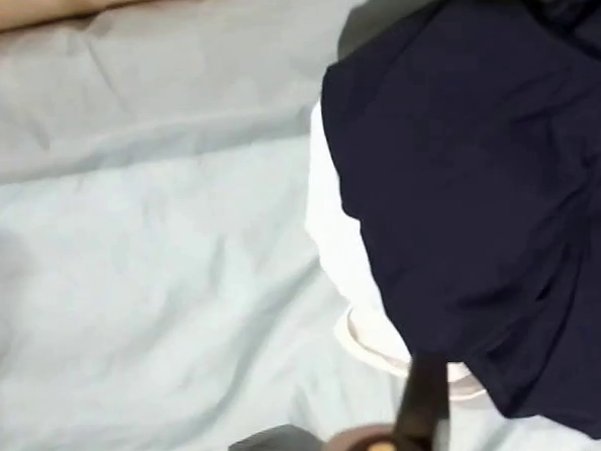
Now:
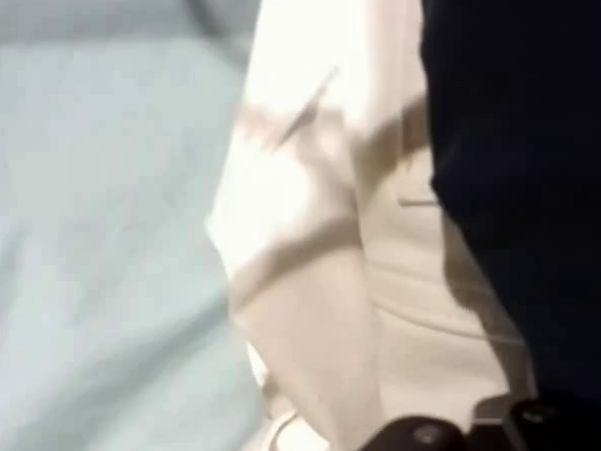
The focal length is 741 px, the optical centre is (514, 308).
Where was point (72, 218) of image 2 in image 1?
[243, 222]
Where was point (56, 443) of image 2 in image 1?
[255, 332]
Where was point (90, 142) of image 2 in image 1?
[245, 184]
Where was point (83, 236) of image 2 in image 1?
[250, 229]
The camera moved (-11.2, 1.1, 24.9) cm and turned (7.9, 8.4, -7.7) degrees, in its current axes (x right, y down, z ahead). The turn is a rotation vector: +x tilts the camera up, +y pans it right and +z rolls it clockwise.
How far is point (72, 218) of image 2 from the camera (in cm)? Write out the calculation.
In image 1: (243, 222)
Lens distortion: small
Without the rotation = (243, 222) rotated by (-7.9, -8.4, 7.7) degrees = (124, 277)
Disparity in y = 277 - 218 = 59 px
Pixels from centre = 277 - 308 = -31 px
Depth = (focal length * move down - pixels from centre * move ahead) / disparity = (741 * 1.1 - (-31) * 24.9) / 59 = (815.1 - (-771.9)) / 59 = 1587 / 59 = 26.9 cm
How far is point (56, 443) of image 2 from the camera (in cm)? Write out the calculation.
In image 1: (255, 332)
Lens distortion: small
Without the rotation = (255, 332) rotated by (-7.9, -8.4, 7.7) degrees = (114, 395)
Disparity in x = 114 - 56 = 58 px
Pixels from centre = 114 - 514 = -400 px
Depth = (focal length * move right - pixels from centre * move ahead) / disparity = (741 * (-11.2) - (-400) * 24.9) / 58 = (-8299.2 - (-9960)) / 58 = 1660.8 / 58 = 28.6 cm
